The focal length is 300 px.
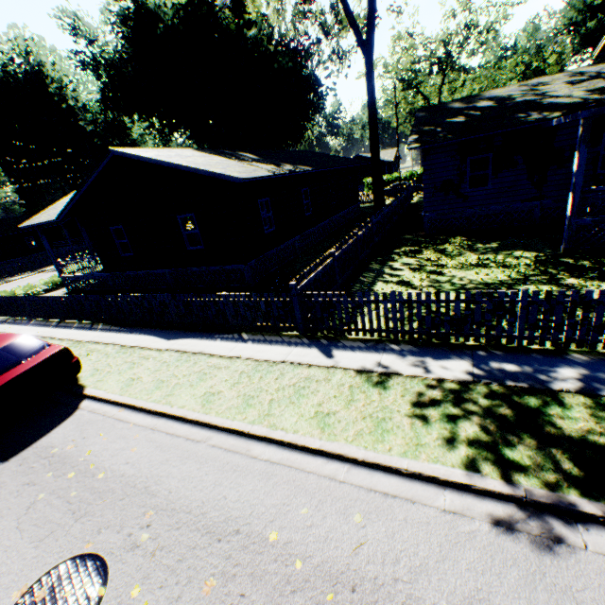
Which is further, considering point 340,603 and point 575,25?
point 575,25

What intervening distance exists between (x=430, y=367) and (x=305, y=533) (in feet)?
12.5

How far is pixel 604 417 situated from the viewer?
14.4 feet

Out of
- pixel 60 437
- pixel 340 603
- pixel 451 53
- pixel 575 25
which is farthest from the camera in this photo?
pixel 575 25

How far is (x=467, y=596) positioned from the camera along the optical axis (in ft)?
9.75

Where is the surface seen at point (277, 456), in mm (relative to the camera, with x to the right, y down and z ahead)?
(-408, 2503, 4930)

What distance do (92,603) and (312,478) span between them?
2872 millimetres

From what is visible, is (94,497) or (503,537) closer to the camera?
(503,537)

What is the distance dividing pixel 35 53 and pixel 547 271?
8946cm

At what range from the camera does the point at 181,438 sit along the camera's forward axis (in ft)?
18.7

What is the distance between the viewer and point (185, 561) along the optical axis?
3715mm

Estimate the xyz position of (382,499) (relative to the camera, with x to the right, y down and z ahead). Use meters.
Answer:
(1.05, 2.60, 3.99)

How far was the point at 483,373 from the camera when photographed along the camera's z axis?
568cm

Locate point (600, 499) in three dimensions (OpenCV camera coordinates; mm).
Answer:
(3389, 2240, 3438)

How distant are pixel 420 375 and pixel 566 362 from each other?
2.60 meters

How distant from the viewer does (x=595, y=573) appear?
9.73 ft

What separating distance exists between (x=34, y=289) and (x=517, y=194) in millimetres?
29532

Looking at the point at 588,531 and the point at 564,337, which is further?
the point at 564,337

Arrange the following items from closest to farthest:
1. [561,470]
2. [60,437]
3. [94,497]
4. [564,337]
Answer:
[561,470]
[94,497]
[564,337]
[60,437]

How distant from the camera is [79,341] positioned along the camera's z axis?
11.0 metres

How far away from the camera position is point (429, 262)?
40.3 ft

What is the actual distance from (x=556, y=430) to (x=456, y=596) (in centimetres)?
273

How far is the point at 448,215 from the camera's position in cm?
1630
